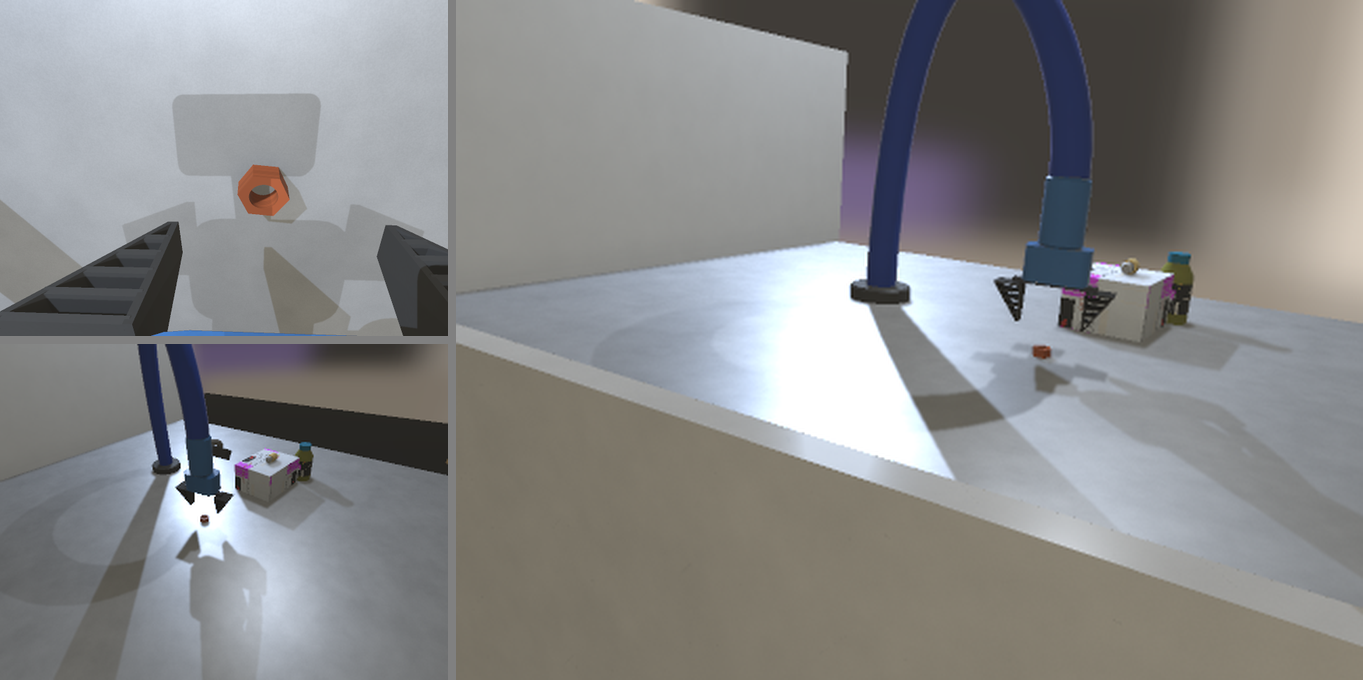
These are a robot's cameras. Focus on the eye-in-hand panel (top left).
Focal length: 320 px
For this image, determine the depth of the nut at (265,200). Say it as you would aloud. fourteen centimetres
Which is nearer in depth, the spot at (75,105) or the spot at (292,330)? the spot at (75,105)
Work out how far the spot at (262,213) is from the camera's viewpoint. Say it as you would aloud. fourteen centimetres
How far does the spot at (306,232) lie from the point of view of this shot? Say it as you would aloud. sixteen centimetres
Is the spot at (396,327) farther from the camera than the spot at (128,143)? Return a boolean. true
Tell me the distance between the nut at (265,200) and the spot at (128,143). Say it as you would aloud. six centimetres
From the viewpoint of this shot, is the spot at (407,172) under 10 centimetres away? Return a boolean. false
